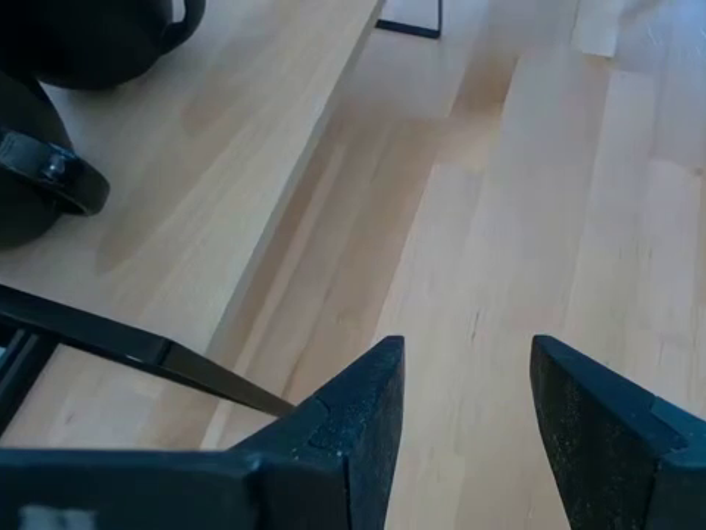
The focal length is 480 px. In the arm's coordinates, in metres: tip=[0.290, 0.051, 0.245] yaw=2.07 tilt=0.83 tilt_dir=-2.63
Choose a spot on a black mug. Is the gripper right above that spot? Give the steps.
Black mug: pixel (21, 181)
Spot straight below the gripper: (443, 464)
Offset right in the image ~ -0.184 m
Offset up in the image ~ 0.095 m
Image right, in the arm's axes = (cos(yaw), sin(yaw)) = (cos(2.07), sin(2.07)) = (-0.479, 0.878)
Image up, in the arm's axes = (-sin(yaw), cos(yaw)) = (-0.878, -0.479)
Move = offset right * image right + offset up * image up = -0.184 * (-0.479, 0.878) + 0.095 * (-0.878, -0.479) = (0.005, -0.207) m
Target = tip + move = (0.290, 0.051) + (0.005, -0.207) = (0.295, -0.156) m
Length of the move = sqrt(0.005**2 + (-0.207)**2) = 0.207 m
Lined up (within 0.02 m)? 0.207 >= 0.02, so no
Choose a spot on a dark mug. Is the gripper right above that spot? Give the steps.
Dark mug: pixel (86, 43)
Spot straight below the gripper: (443, 464)
Offset right in the image ~ -0.184 m
Offset up in the image ~ 0.182 m
Image right, in the arm's axes = (cos(yaw), sin(yaw)) = (cos(2.07), sin(2.07)) = (-0.479, 0.878)
Image up, in the arm's axes = (-sin(yaw), cos(yaw)) = (-0.878, -0.479)
Move = offset right * image right + offset up * image up = -0.184 * (-0.479, 0.878) + 0.182 * (-0.878, -0.479) = (-0.072, -0.249) m
Target = tip + move = (0.290, 0.051) + (-0.072, -0.249) = (0.218, -0.198) m
Length of the move = sqrt((-0.072)**2 + (-0.249)**2) = 0.259 m
Lined up (within 0.02 m)? 0.259 >= 0.02, so no
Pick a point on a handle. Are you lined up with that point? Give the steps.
Handle: pixel (43, 162)
Spot straight below the gripper: (443, 464)
Offset right in the image ~ -0.171 m
Offset up in the image ~ 0.099 m
Image right, in the arm's axes = (cos(yaw), sin(yaw)) = (cos(2.07), sin(2.07)) = (-0.479, 0.878)
Image up, in the arm's axes = (-sin(yaw), cos(yaw)) = (-0.878, -0.479)
Move = offset right * image right + offset up * image up = -0.171 * (-0.479, 0.878) + 0.099 * (-0.878, -0.479) = (-0.005, -0.198) m
Target = tip + move = (0.290, 0.051) + (-0.005, -0.198) = (0.285, -0.147) m
Length of the move = sqrt((-0.005)**2 + (-0.198)**2) = 0.198 m
Lined up (within 0.02 m)? 0.198 >= 0.02, so no
